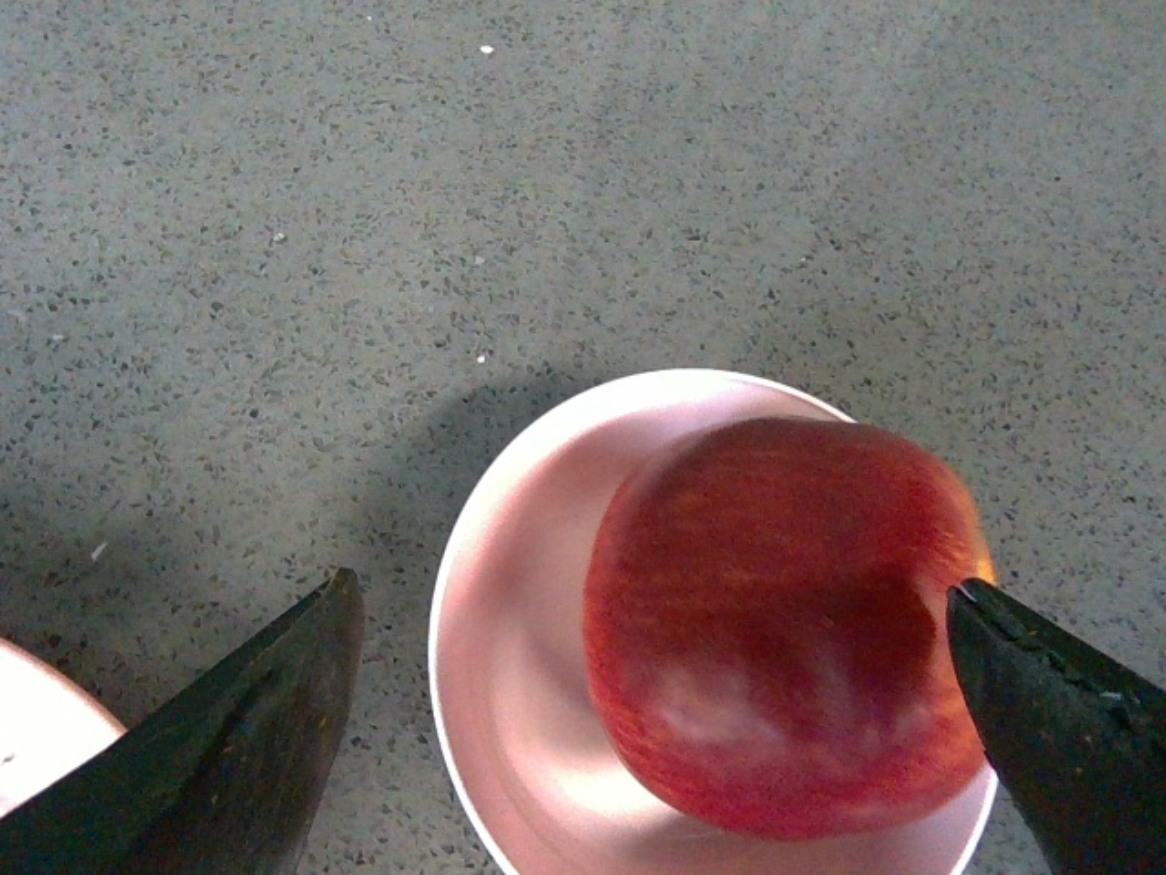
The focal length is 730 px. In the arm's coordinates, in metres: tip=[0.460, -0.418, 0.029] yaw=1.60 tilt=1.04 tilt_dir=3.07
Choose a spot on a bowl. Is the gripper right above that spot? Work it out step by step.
Bowl: at (549, 793)
Spot straight below the gripper: (621, 628)
Error right in the picture ≈ -0.001 m
Error up in the picture ≈ -0.020 m
Picture right, in the arm's axes = (cos(yaw), sin(yaw)) = (cos(1.60), sin(1.60)) = (-0.029, 1.000)
Picture up, in the arm's axes = (-sin(yaw), cos(yaw)) = (-1.000, -0.029)
Move = error right × picture right + error up × picture up = -0.001 × (-0.029, 1.000) + (-0.020) × (-1.000, -0.029) = (0.020, 0.000) m
New position = tip + move = (0.460, -0.418) + (0.020, 0.000) = (0.480, -0.418) m
Distance to move = √(0.020² + 0.000²) = 0.02000 m
Lined up (within 0.02 m)? 0.02000 ≥ 0.02, so no
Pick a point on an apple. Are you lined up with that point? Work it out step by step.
Apple: at (778, 560)
Spot straight below the gripper: (621, 628)
Error right in the picture ≈ 0.021 m
Error up in the picture ≈ 0.008 m
Picture right, in the arm's axes = (cos(yaw), sin(yaw)) = (cos(1.60), sin(1.60)) = (-0.029, 1.000)
Picture up, in the arm's axes = (-sin(yaw), cos(yaw)) = (-1.000, -0.029)
Move = error right × picture right + error up × picture up = 0.021 × (-0.029, 1.000) + 0.008 × (-1.000, -0.029) = (-0.009, 0.021) m
New position = tip + move = (0.460, -0.418) + (-0.009, 0.021) = (0.451, -0.397) m
Distance to move = √((-0.009)² + 0.021²) = 0.023 m
Lined up (within 0.02 m)? 0.023 ≥ 0.02, so no
